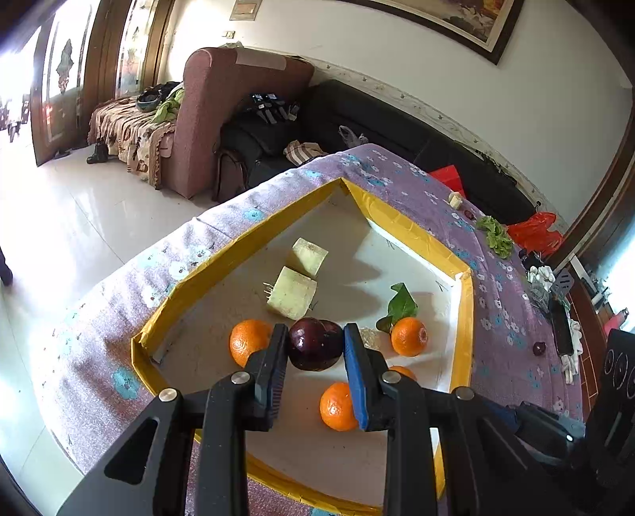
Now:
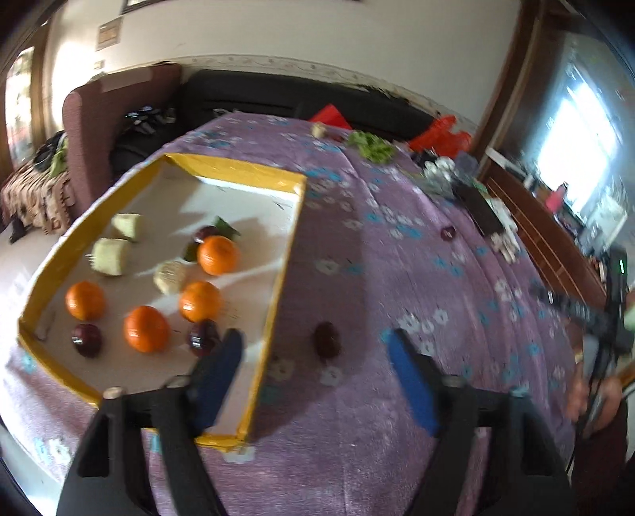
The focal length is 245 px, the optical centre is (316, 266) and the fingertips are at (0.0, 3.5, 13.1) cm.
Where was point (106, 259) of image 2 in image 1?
[291, 299]
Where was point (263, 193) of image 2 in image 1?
[425, 266]
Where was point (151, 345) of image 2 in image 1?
[355, 428]
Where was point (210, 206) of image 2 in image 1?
[383, 263]
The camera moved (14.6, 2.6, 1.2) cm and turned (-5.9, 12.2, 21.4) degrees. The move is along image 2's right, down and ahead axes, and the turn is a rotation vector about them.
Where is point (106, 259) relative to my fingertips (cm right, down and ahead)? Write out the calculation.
In image 1: (291, 299)
Lens distortion: too large to triangulate
Depth by eye ≈ 16.4 cm
Right of the camera ≈ -19.5 cm
Down from the camera ≈ -0.7 cm
Offset = (right, down, depth) - fingertips = (-19.5, -0.7, 16.4) - (0.0, 3.5, 13.1) = (-19.5, -4.2, 3.3) cm
Between the fingers? no
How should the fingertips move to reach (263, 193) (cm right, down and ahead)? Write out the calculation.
In image 1: (425, 266)
Lens distortion: too large to triangulate
Depth by eye ≈ 33.1 cm
Right of the camera ≈ -7.5 cm
Down from the camera ≈ -10.4 cm
Offset = (right, down, depth) - fingertips = (-7.5, -10.4, 33.1) - (0.0, 3.5, 13.1) = (-7.5, -13.9, 20.0) cm
Between the fingers? no
